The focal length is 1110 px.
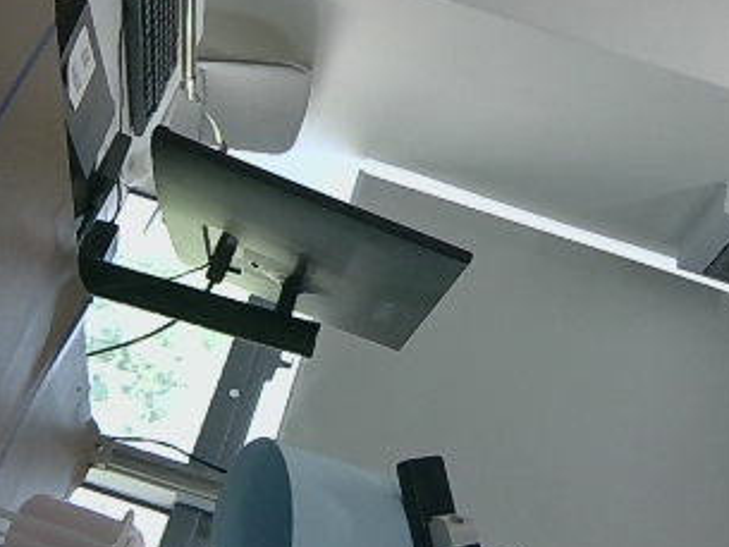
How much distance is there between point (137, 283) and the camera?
123.8 centimetres

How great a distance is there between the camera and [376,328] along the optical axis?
4.456ft

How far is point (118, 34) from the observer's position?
4.252 feet

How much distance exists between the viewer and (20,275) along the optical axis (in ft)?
2.85

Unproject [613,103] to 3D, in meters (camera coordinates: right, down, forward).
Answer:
(0.562, -0.384, 2.492)

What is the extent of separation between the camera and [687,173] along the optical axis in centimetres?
263.5

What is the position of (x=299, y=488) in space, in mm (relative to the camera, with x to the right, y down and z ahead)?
(-26, 87, 463)

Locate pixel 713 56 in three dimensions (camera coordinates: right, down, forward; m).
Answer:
(0.756, -0.471, 2.376)

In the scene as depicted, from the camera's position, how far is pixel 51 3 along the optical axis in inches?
28.51

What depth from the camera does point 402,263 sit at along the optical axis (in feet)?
3.55

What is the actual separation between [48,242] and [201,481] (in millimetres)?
555

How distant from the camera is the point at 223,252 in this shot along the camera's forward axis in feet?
4.12

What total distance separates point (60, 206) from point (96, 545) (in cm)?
31.0

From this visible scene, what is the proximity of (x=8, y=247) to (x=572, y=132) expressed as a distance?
1975 millimetres

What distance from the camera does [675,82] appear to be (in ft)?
7.79

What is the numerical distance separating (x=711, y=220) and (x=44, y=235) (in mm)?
2070
